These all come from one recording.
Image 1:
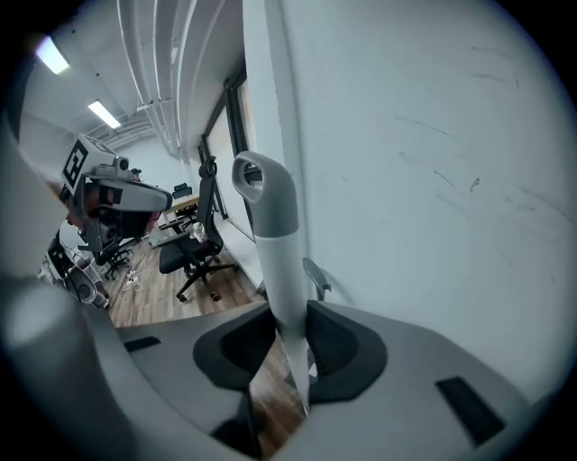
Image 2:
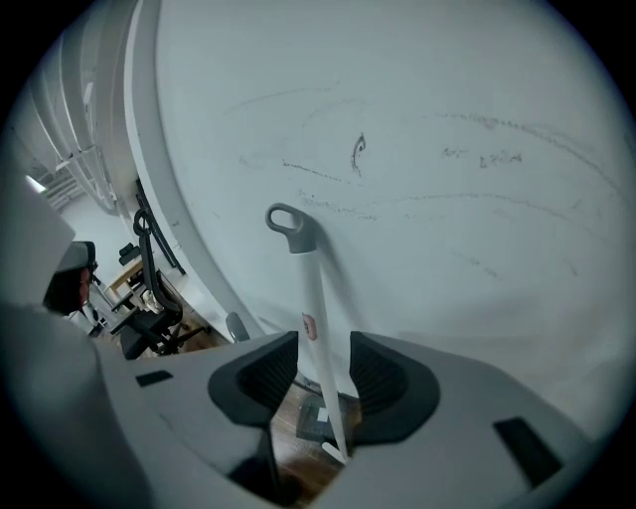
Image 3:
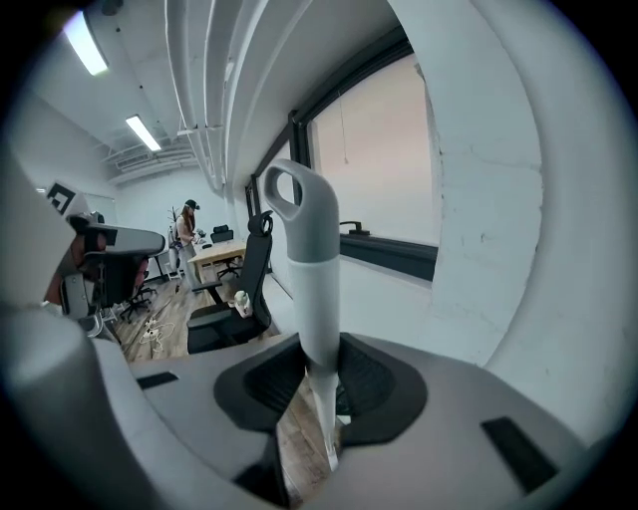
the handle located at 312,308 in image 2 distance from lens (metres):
0.126
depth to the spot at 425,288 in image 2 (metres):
0.098
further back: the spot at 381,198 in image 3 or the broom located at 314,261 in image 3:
spot at 381,198 in image 3
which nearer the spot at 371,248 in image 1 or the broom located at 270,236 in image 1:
broom located at 270,236 in image 1
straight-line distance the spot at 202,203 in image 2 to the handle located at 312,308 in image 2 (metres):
0.212
